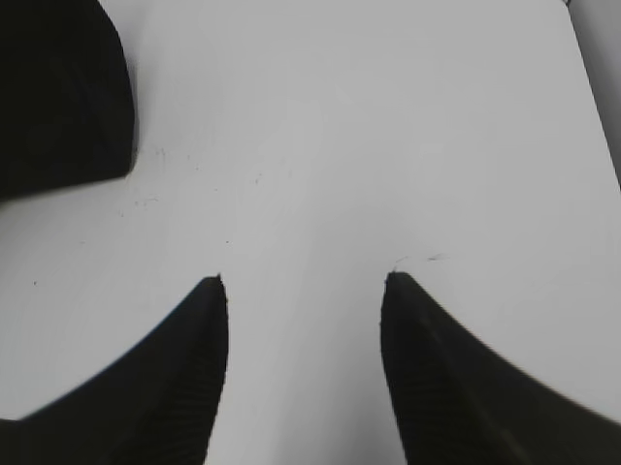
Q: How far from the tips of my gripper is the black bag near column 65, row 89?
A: It measures 0.331 m.
